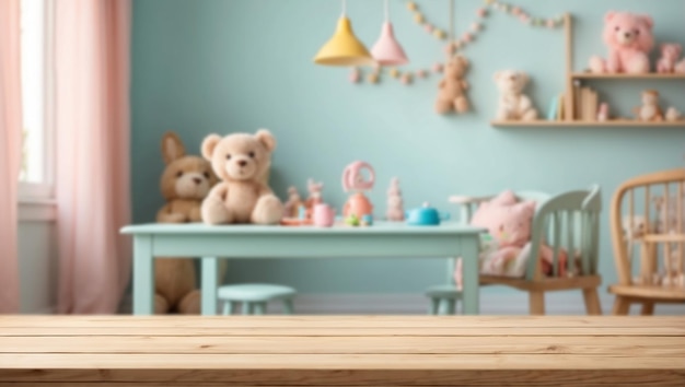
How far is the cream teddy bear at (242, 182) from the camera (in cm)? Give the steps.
Endpoints: (242, 133), (242, 222)
True size ≈ 29.8 cm
Apparent size = 222 − 133 = 89 px
Focal length ≈ 900 px
Depth = focal length × true size / apparent size = 900 × 29.8 / 89 = 301.3 cm
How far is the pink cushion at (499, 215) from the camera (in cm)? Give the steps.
Endpoints: (472, 218), (532, 218)
True size ≈ 26.9 cm
Apparent size = 532 − 472 = 60 px
Depth = focal length × true size / apparent size = 900 × 26.9 / 60 = 403.5 cm
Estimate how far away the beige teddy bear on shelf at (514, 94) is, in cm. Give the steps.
Endpoints: (515, 70), (515, 120)
True size ≈ 25.9 cm
Apparent size = 120 − 70 = 50 px
Depth = focal length × true size / apparent size = 900 × 25.9 / 50 = 466.2 cm
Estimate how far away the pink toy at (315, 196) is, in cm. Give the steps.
Endpoints: (312, 179), (309, 208)
True size ≈ 14.3 cm
Apparent size = √((312 − 309)² + (208 − 179)²) = 29 px
Depth = focal length × true size / apparent size = 900 × 14.3 / 29 = 443.8 cm
